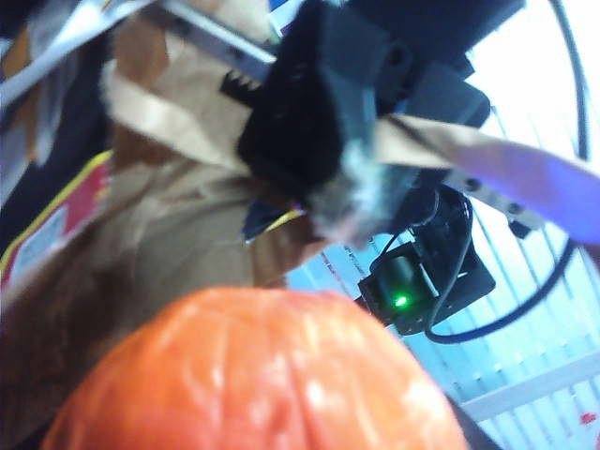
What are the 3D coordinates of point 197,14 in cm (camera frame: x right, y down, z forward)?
(-4.0, -7.6, 15.3)

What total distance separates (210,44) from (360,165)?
92 millimetres

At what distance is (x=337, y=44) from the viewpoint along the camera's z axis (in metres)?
0.135

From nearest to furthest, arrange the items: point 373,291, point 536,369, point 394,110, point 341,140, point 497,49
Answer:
point 341,140, point 394,110, point 373,291, point 497,49, point 536,369

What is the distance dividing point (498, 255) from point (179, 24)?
1.011 metres

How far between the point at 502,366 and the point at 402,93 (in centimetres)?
122.4

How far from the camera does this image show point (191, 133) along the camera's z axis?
0.156 meters

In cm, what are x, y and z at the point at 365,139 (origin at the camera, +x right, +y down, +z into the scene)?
(1.4, -2.2, 10.6)

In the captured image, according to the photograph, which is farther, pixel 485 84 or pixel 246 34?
pixel 485 84

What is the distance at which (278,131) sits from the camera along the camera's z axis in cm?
14.9

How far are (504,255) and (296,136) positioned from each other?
998mm

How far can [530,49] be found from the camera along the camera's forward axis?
0.833 meters

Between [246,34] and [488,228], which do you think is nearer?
[246,34]

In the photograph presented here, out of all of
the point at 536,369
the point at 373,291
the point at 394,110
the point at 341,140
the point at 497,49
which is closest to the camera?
the point at 341,140

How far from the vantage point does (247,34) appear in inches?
6.14

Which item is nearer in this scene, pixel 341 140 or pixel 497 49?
pixel 341 140

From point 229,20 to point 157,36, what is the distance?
26mm

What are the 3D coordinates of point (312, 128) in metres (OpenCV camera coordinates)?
(0.002, -0.032, 0.139)

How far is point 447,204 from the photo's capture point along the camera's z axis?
32.8 cm

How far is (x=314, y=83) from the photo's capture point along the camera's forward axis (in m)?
0.136

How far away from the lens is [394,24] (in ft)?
0.505

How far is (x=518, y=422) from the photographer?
4.167ft
